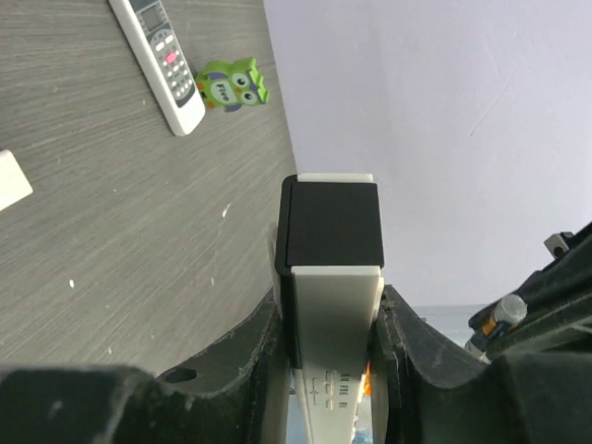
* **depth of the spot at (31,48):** 30 cm
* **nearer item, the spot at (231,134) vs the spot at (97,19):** The spot at (97,19)
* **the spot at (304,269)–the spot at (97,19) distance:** 35 cm
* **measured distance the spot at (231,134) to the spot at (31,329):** 34 cm
